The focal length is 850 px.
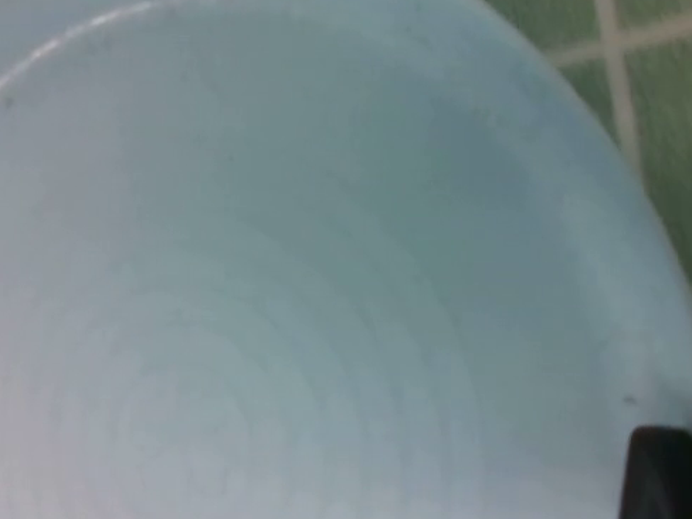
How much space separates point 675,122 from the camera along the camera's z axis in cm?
15.5

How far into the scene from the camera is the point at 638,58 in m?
0.158

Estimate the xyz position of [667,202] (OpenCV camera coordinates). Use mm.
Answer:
(57, -10, 152)

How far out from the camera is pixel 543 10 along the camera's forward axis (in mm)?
161

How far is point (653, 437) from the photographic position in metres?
0.109

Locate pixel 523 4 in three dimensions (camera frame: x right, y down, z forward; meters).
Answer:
(0.034, -0.048, 0.162)

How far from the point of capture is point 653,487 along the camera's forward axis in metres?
0.099

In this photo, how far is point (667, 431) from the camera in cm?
11.1

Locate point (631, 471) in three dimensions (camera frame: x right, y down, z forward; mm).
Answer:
(37, 28, 112)

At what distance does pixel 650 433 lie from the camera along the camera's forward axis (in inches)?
4.35

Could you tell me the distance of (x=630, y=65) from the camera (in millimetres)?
158

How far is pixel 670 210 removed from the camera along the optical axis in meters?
0.151
